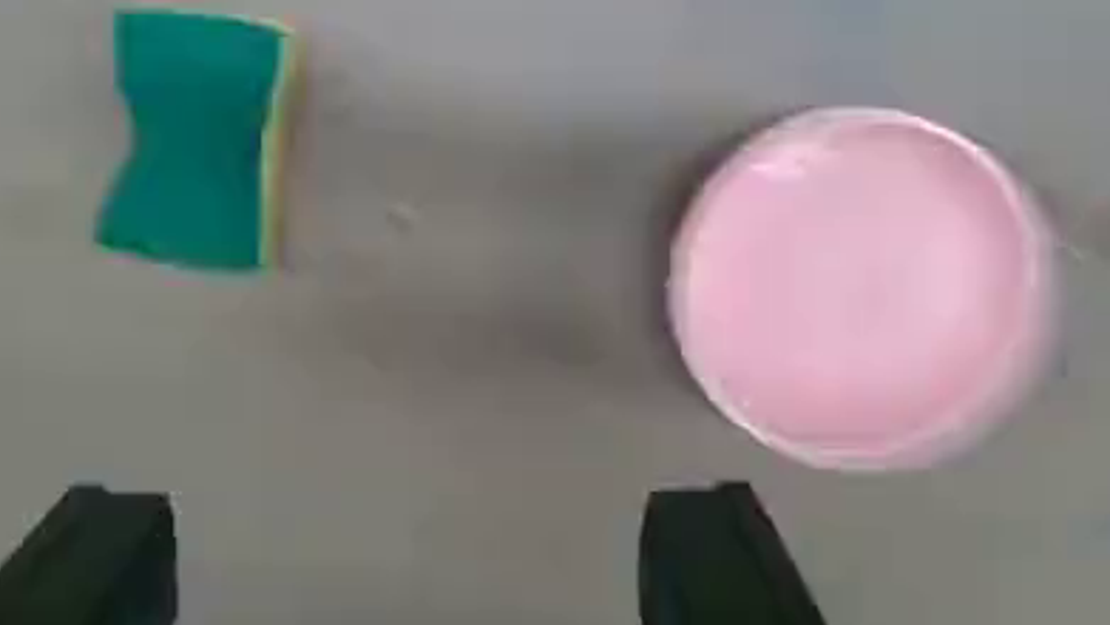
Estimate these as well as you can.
Input: In this wrist photo, which way must the pink bowl at <858, 291> be shifted sideways to sit at the horizontal centre?
Output: left
Input: The green sponge is fixed in place; which horizontal direction should the pink bowl at <858, 291> be shifted to reach it?
Output: left
Input: Quick check: is the green sponge more than 10 centimeters wide? (yes/no)
Output: No
